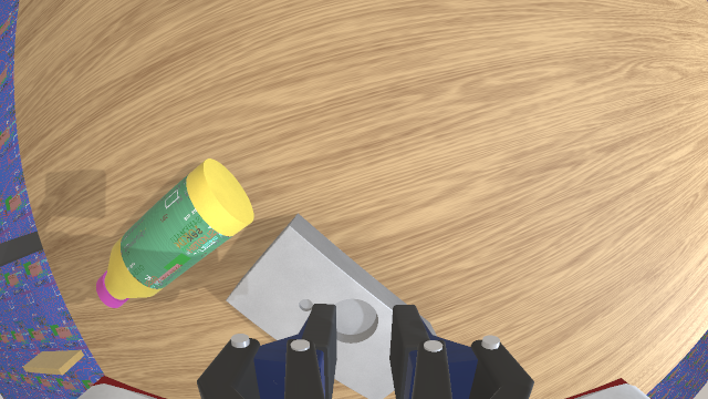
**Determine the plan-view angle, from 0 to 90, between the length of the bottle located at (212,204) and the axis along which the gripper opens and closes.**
34 degrees.

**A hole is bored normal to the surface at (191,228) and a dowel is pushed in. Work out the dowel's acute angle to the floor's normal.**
16 degrees.

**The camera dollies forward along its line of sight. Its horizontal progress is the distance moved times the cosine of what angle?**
81 degrees.

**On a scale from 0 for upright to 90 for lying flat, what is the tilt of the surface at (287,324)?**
90 degrees.

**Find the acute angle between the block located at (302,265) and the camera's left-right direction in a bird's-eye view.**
42 degrees.

